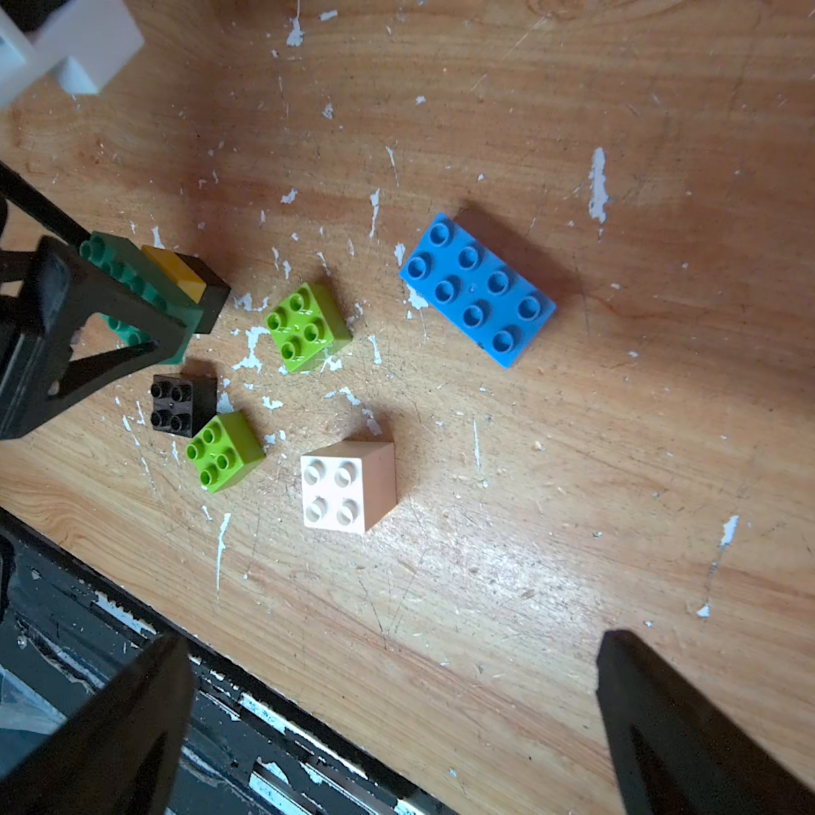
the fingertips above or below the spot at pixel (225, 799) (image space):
above
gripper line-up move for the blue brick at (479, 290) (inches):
right 1.4; up 1.6
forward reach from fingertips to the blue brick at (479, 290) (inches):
5.1
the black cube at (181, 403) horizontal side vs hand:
left
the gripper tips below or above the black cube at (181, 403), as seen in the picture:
below
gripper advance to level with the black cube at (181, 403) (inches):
7.1
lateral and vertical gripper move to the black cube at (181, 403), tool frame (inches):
left 5.0; down 1.4
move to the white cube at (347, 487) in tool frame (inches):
left 0.8; down 1.4; forward 4.0
